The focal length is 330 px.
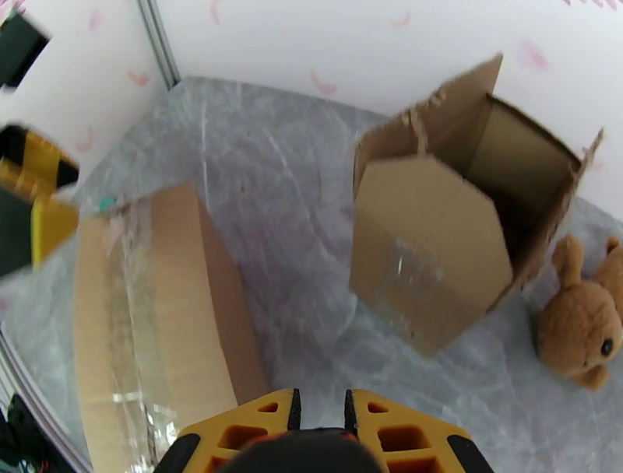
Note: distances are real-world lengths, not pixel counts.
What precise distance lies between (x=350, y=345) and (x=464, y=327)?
153mm

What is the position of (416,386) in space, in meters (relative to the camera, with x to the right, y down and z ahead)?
(0.103, 0.162, 0.321)

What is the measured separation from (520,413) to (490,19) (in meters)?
0.503

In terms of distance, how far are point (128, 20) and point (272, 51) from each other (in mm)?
353

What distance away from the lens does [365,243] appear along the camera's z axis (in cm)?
27.6

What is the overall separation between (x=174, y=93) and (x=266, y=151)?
0.327 meters

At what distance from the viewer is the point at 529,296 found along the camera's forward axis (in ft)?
1.194

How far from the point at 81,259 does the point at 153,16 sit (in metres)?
0.600

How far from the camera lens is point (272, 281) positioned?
0.393 m

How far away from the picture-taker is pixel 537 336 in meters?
0.315

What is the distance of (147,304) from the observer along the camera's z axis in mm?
209

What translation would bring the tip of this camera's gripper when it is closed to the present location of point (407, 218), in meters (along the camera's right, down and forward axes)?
(0.055, -0.062, 0.124)

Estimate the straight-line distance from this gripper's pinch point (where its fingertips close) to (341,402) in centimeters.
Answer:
26.0

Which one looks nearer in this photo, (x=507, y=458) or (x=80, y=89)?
(x=507, y=458)

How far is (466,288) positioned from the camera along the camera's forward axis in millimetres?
201

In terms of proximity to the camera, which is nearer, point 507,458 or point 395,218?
point 395,218

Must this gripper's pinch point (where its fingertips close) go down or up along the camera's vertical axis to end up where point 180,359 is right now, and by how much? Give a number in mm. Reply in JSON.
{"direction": "down", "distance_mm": 31}

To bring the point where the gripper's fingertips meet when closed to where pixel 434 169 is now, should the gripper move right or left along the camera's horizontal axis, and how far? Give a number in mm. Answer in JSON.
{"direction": "right", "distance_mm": 64}

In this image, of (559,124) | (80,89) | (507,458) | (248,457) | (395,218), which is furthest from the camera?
(80,89)

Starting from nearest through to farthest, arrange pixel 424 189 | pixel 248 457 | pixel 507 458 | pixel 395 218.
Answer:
pixel 248 457 → pixel 424 189 → pixel 395 218 → pixel 507 458

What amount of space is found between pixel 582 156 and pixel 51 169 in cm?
67.6

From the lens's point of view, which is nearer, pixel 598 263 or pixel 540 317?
pixel 540 317

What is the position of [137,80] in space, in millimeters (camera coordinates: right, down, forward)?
(-421, -359, 591)

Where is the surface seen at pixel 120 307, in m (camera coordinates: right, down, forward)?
(-0.152, 0.053, 0.208)

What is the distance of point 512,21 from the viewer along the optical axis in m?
0.301

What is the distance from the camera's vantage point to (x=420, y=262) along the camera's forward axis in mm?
225

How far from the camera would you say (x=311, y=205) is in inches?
17.63
